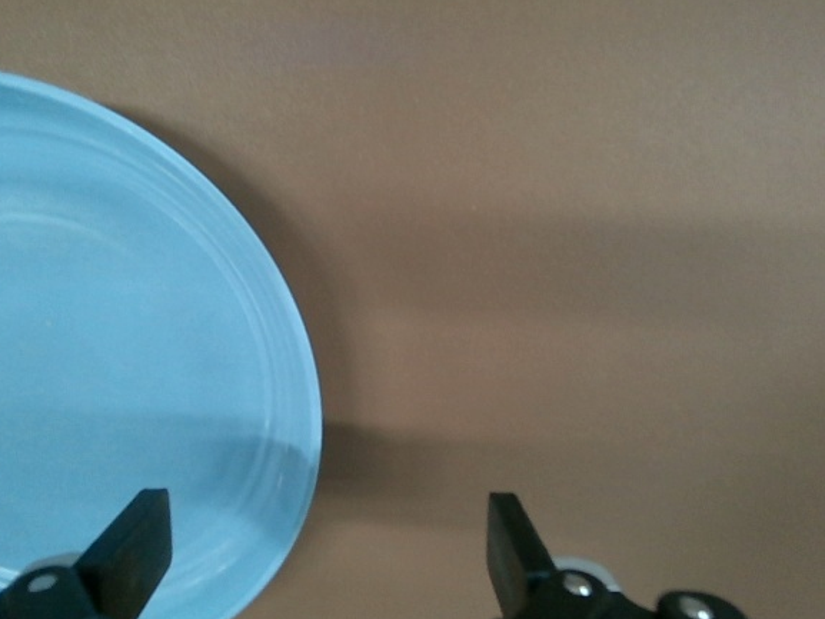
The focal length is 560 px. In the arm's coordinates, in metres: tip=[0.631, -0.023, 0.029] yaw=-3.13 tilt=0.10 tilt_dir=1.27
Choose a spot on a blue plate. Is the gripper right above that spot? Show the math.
Blue plate: pixel (107, 338)
Going straight down, the gripper lands at: (342, 455)
Gap right in the picture ≈ -0.074 m
Gap up in the picture ≈ 0.046 m
Picture right, in the arm's axes = (cos(yaw), sin(yaw)) = (cos(-3.13), sin(-3.13)) = (-1.000, -0.012)
Picture up, in the arm's axes = (-sin(yaw), cos(yaw)) = (0.012, -1.000)
Move = gap right · picture right + gap up · picture up = -0.074 · (-1.000, -0.012) + 0.046 · (0.012, -1.000) = (0.075, -0.045) m
Goal = tip + move = (0.631, -0.023) + (0.075, -0.045) = (0.706, -0.068) m
Distance to move = √(0.075² + (-0.045)²) = 0.087 m
Lined up (within 0.02 m)? 0.087 ≥ 0.02, so no
